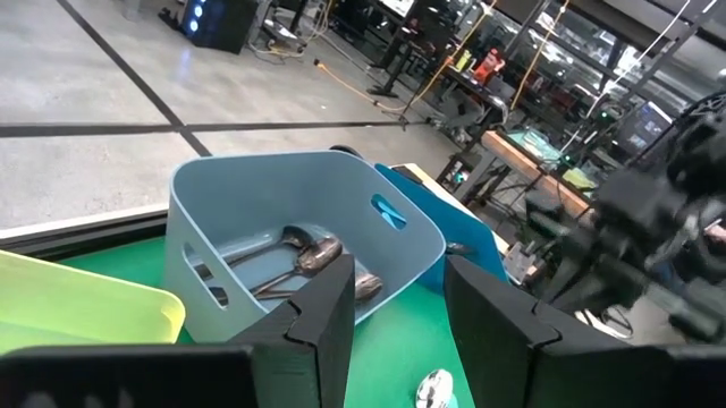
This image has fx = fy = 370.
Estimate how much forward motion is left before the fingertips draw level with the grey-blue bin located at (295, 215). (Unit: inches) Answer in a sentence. Measured along the approach axis, the fingertips are short of the grey-blue bin located at (295, 215) by 13.6 inches.
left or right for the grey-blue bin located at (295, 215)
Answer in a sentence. Relative to the end effector, the grey-blue bin located at (295, 215) falls on the left.
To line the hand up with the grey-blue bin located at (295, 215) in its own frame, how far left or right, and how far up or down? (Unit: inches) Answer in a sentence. In the gripper's own frame, pointing the fingers straight at the grey-blue bin located at (295, 215) calls for a shift of 4.1 inches to the left and 4.6 inches down.
